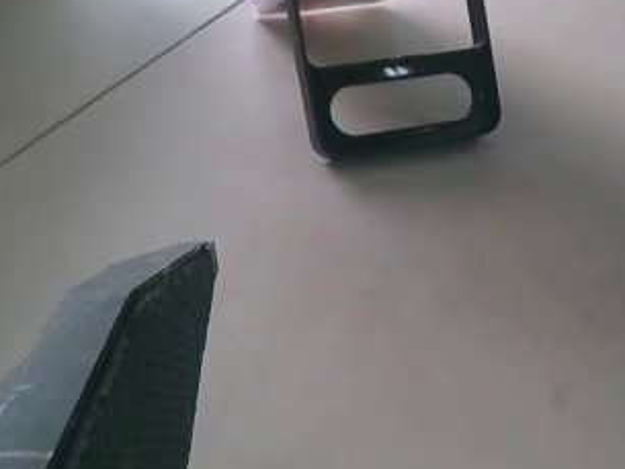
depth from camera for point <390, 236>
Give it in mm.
268 millimeters
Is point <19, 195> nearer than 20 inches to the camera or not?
Yes
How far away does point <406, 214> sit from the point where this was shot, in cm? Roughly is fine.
28 centimeters
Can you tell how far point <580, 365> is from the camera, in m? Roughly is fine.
0.23 meters
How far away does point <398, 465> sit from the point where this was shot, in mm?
202 millimeters
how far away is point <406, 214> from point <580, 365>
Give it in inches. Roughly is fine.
3 inches
